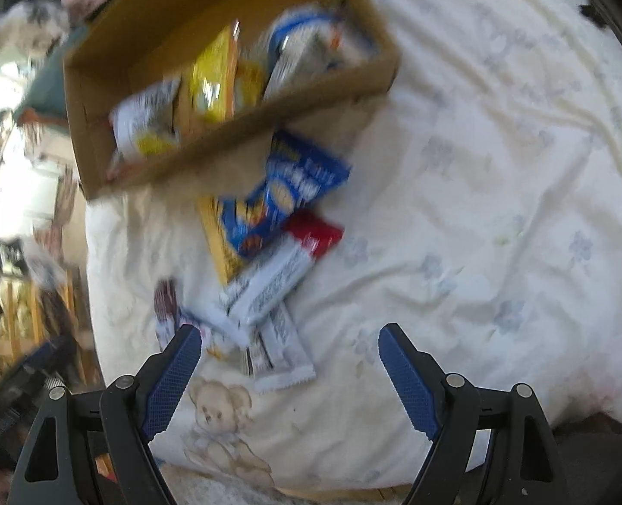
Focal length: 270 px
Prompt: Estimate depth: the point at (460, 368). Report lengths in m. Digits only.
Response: 0.137

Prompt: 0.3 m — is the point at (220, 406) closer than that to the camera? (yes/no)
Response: Yes

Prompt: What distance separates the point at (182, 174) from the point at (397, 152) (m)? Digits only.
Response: 0.210

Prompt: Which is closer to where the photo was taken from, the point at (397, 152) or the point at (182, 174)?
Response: point at (397, 152)

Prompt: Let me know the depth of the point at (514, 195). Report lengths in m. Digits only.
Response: 0.134

